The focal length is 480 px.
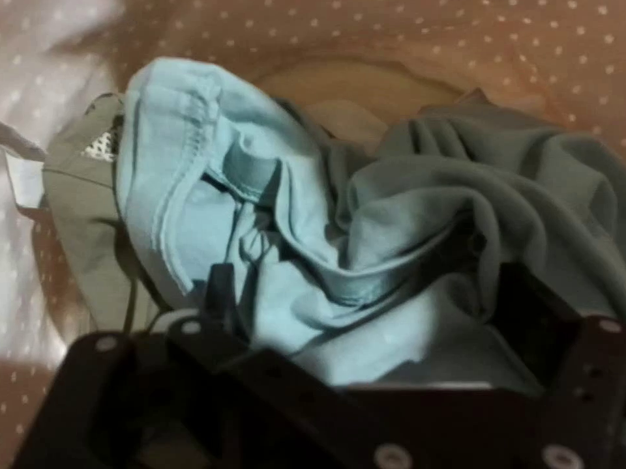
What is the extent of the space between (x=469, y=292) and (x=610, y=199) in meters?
0.10

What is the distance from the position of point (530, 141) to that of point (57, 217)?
196 millimetres

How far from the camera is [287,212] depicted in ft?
0.57

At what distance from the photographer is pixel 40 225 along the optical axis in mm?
242

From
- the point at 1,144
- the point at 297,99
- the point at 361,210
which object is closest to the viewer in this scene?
the point at 361,210

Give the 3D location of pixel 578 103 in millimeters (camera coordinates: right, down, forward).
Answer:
(142, -71, 270)

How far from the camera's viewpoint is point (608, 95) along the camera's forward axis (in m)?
0.25

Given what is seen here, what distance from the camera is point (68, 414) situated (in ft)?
0.27

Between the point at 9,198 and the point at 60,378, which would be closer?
the point at 60,378

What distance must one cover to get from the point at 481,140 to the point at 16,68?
0.20 meters

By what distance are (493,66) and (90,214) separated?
0.835 feet

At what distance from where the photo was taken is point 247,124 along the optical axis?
19.2cm

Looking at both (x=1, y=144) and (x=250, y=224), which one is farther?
(x=1, y=144)

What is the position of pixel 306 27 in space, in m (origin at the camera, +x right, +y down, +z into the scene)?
(-0.004, -0.123, 0.283)

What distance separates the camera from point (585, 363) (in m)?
0.10

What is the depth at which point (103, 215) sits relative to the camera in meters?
0.17

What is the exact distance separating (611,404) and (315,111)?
25.2cm

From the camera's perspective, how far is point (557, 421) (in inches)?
3.10

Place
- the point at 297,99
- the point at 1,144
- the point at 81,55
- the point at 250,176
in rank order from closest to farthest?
the point at 250,176
the point at 1,144
the point at 81,55
the point at 297,99

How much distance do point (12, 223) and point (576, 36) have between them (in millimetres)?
298

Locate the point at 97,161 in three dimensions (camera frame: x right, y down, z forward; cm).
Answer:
(-8.4, -2.8, 18.0)

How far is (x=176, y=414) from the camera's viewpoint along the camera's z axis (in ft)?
0.38
